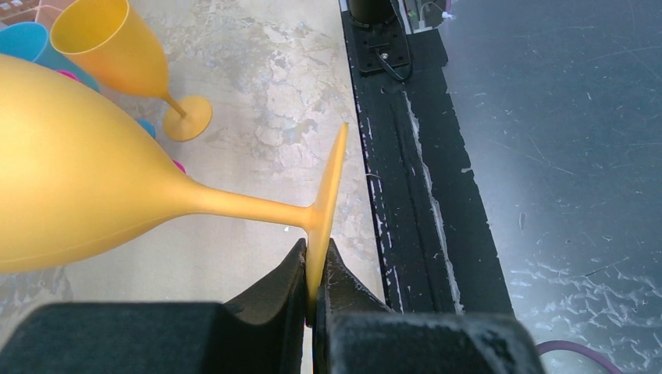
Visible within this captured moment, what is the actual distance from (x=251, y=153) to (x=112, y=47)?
178 millimetres

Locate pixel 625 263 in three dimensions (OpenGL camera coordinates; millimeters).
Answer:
(264, -67, -302)

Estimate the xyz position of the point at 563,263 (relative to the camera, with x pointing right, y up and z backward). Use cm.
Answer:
(21.3, -6.9, -31.1)

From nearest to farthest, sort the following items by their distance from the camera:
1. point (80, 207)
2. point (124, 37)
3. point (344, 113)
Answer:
point (80, 207)
point (124, 37)
point (344, 113)

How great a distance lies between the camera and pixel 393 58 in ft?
1.421

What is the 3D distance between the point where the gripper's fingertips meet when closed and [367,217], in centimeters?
22.5

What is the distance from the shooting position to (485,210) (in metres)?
0.343

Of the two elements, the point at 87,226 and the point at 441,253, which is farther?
the point at 441,253

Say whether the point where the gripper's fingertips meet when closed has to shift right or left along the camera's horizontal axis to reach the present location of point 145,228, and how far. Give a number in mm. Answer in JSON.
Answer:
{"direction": "left", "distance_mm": 60}

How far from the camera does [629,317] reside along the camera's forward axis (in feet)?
0.937

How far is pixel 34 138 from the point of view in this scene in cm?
9.8

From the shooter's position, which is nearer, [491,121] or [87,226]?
[87,226]

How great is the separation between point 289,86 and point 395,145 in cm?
17.5

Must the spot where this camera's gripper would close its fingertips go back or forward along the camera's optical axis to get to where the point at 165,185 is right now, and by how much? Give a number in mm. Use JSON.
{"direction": "back", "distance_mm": 30}

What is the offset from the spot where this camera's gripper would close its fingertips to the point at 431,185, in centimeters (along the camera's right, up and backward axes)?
(11.1, 3.0, -21.4)

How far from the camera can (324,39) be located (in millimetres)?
484

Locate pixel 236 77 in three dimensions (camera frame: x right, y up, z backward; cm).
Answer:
(-14.3, 16.4, -48.4)

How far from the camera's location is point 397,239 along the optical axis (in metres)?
0.351

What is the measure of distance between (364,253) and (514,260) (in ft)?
0.476

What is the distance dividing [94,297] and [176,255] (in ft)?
0.352

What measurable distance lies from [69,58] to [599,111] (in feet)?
1.781

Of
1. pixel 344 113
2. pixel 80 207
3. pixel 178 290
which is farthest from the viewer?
pixel 344 113

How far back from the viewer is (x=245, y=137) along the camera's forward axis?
43.9 centimetres

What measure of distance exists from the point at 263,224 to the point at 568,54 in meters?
0.414

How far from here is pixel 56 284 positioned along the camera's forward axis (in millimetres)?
402

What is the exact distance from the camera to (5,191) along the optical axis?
94mm

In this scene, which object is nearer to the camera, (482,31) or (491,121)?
(491,121)
